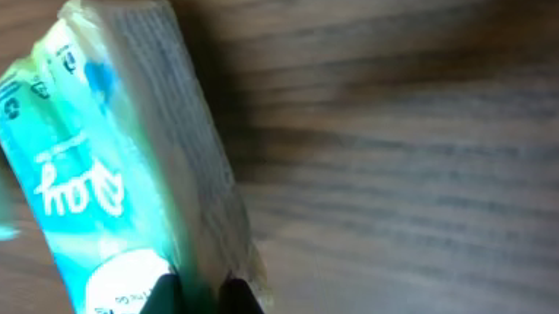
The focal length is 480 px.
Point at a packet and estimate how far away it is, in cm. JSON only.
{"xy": [95, 108], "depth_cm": 9.0}
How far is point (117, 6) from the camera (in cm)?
9.5
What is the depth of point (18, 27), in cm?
15.0
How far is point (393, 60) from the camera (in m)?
0.102
